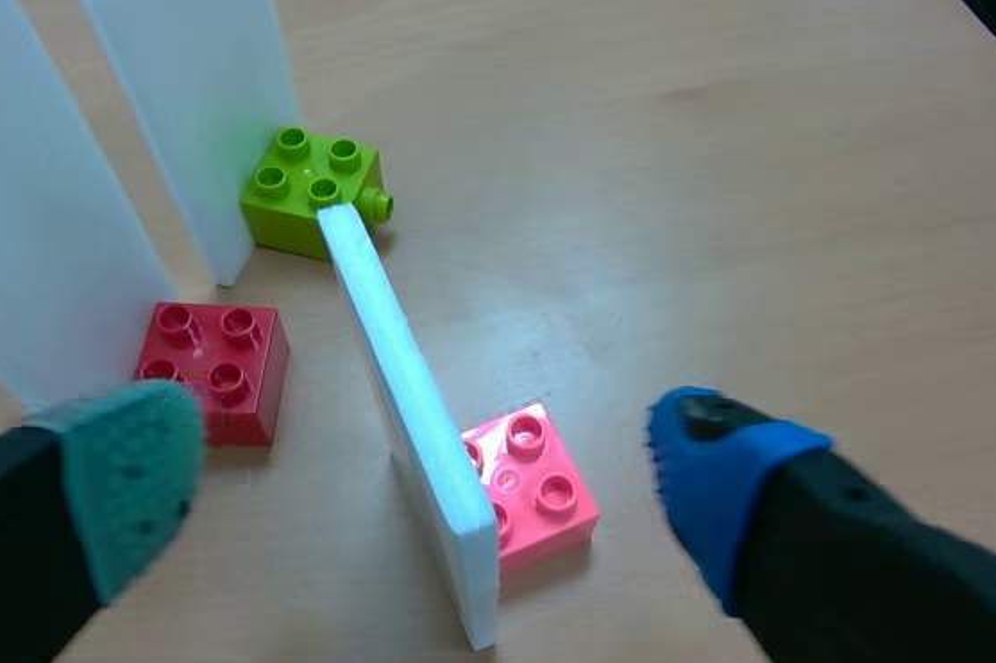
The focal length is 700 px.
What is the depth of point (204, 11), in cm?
16.3
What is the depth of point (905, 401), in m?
0.20
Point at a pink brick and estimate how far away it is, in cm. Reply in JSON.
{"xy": [535, 488], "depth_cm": 16.1}
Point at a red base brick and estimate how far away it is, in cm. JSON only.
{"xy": [211, 372], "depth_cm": 17.3}
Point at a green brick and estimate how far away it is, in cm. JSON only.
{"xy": [313, 188], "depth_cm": 20.3}
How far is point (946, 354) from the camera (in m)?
0.20
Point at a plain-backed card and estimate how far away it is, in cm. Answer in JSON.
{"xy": [194, 97], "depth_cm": 16.8}
